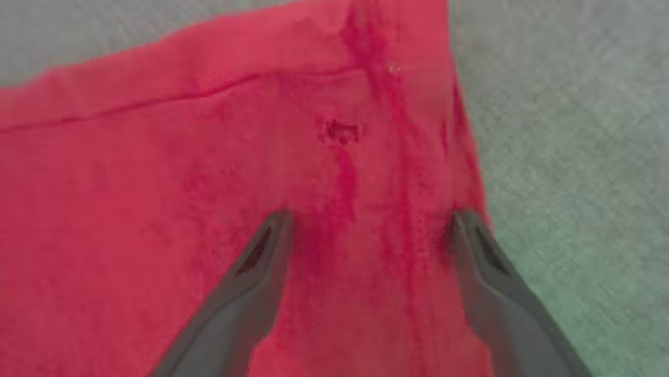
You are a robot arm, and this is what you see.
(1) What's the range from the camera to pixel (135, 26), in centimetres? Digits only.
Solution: 11.9
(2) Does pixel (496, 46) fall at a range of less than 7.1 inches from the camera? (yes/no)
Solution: Yes
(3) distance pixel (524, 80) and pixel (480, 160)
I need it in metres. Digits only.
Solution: 0.026
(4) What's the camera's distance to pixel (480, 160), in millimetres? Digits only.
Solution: 105
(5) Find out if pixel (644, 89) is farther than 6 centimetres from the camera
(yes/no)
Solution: Yes
